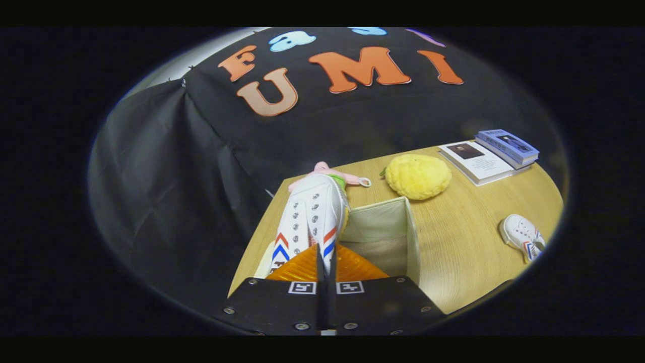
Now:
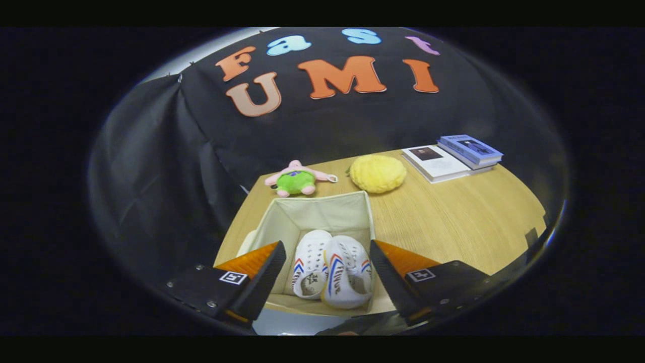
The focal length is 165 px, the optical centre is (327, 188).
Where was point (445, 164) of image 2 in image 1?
[489, 163]
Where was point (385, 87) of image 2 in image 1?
[409, 79]
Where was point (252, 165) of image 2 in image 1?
[274, 168]
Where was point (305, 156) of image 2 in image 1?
[330, 156]
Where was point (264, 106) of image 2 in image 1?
[281, 104]
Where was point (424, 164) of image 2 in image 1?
[467, 164]
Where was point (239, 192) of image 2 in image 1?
[264, 194]
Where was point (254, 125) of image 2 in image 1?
[273, 125]
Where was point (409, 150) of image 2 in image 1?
[447, 147]
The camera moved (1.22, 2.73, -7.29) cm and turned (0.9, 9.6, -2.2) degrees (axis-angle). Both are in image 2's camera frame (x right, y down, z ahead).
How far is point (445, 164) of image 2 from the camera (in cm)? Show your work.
Same point in image 1: (489, 163)
Lens distortion: too large to triangulate
Depth ≈ 48.1 cm
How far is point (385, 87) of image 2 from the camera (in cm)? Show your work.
Same point in image 1: (409, 79)
Lens distortion: too large to triangulate
Depth ≈ 59.8 cm
